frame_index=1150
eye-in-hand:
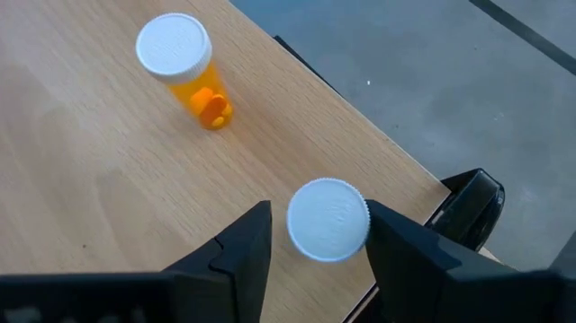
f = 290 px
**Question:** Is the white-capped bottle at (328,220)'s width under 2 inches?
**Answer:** Yes

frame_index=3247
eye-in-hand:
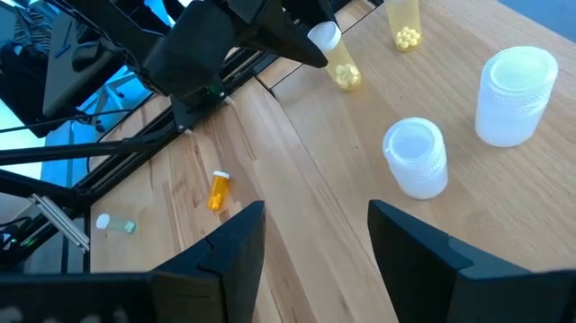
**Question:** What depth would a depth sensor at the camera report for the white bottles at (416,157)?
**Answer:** 6.4 inches

